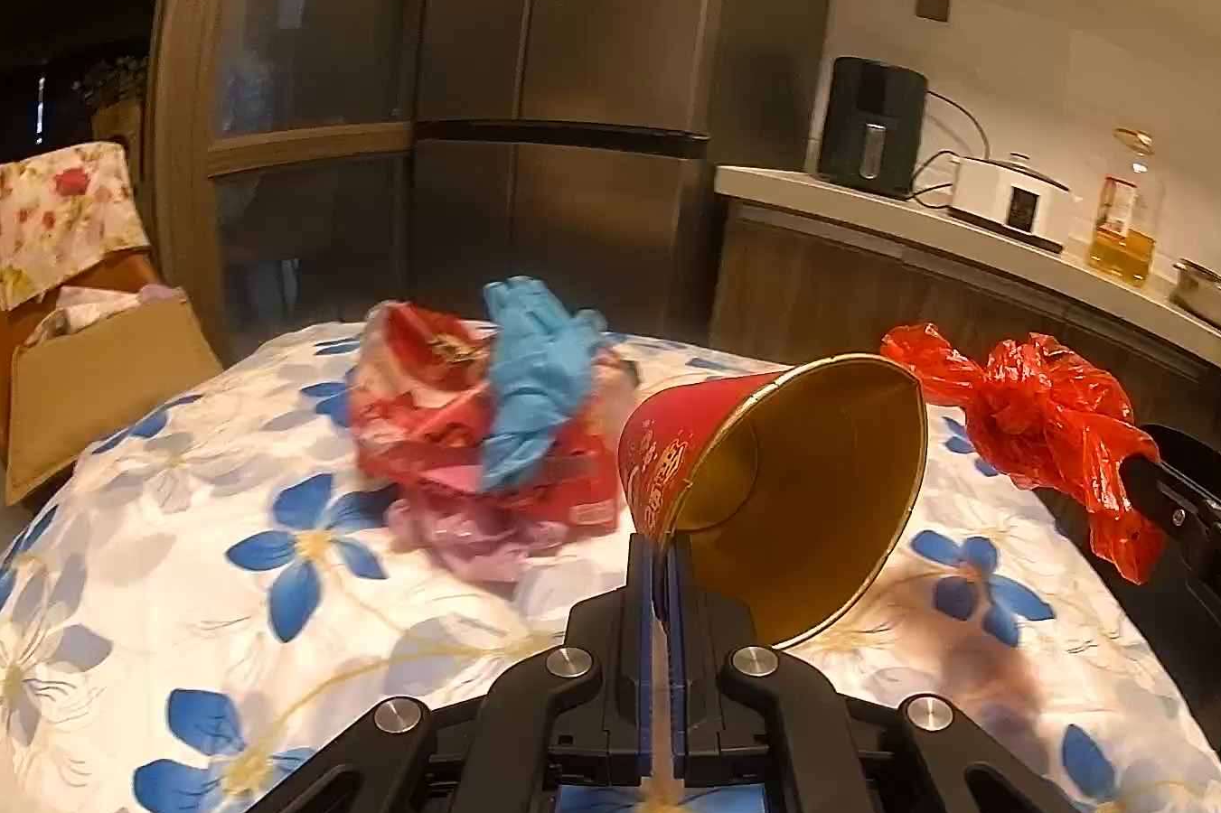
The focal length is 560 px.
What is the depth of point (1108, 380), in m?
0.171
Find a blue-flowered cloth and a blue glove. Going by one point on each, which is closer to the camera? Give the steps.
Blue-flowered cloth: pixel (209, 602), depth ≈ 17.7 cm
Blue glove: pixel (540, 370), depth ≈ 23.9 cm
Compare the depths: 17.7 < 23.9
Closer: blue-flowered cloth
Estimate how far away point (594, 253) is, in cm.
95.8
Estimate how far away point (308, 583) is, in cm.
20.7
